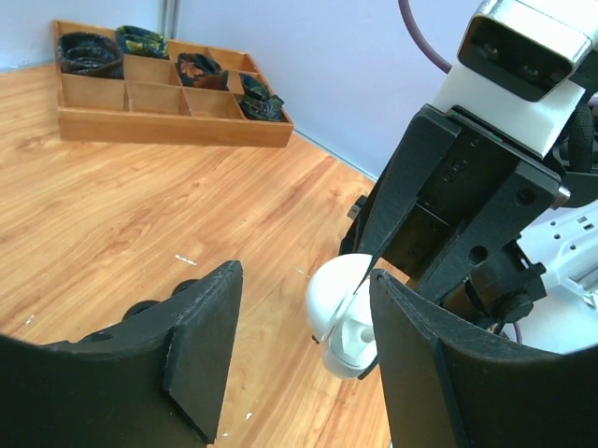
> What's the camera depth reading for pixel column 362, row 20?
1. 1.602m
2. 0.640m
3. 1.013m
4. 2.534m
2
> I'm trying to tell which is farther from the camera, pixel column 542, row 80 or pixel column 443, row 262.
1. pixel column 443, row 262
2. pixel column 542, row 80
1
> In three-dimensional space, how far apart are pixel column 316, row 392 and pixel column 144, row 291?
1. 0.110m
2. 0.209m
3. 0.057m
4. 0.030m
2
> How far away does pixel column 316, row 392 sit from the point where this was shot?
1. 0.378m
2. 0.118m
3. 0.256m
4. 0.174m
1
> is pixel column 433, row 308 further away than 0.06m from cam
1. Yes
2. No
1
